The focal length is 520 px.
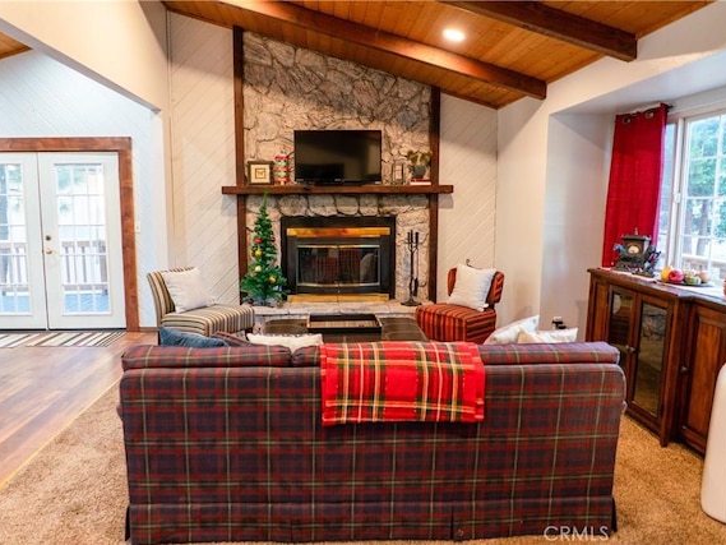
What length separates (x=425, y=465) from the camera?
2.13 metres

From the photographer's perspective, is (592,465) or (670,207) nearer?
(592,465)

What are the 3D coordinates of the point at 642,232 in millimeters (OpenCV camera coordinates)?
(2206, -312, 4097)

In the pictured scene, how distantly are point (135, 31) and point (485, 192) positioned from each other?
3.81m

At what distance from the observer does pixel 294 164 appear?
557 centimetres

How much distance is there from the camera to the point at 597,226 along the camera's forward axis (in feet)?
15.4

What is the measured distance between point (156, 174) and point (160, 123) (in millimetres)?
505

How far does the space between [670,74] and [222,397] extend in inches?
122

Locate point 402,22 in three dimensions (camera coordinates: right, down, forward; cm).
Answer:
(32, -199, 414)

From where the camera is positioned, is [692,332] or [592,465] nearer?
[592,465]

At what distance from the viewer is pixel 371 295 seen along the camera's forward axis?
5.83m

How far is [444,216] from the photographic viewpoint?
5.87 metres

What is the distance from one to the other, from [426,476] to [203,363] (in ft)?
3.34

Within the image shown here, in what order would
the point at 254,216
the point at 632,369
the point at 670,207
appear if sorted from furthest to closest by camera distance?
the point at 254,216
the point at 670,207
the point at 632,369

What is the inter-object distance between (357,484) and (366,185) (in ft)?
12.7

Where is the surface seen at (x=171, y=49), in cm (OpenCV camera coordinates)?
(-200, -233, 545)

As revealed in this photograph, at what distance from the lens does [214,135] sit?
5569mm

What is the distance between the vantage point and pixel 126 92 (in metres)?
4.37

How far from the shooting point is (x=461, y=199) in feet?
19.2

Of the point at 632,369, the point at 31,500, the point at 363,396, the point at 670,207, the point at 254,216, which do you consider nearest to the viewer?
the point at 363,396

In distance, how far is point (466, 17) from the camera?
3.68m

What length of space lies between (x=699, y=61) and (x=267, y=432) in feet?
9.60

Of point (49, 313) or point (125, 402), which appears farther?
point (49, 313)
